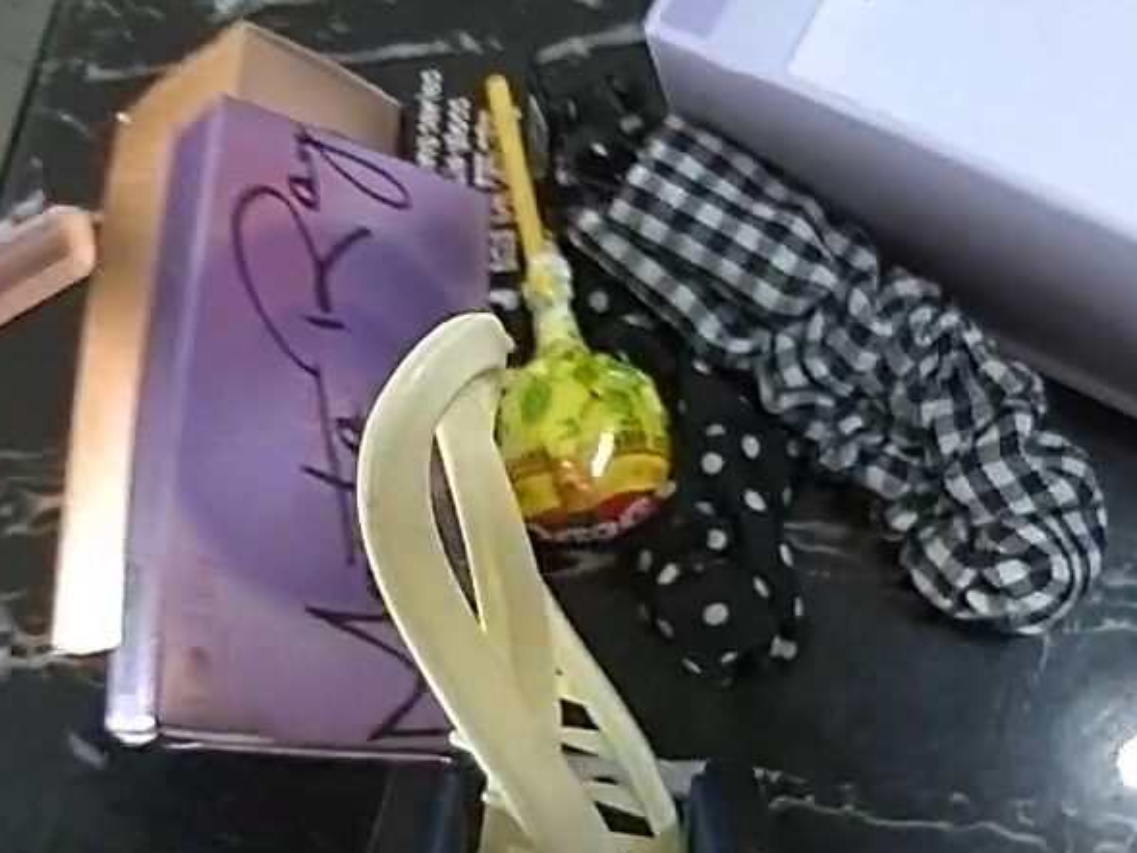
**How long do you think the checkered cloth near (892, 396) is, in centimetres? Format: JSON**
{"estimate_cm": 8.9}

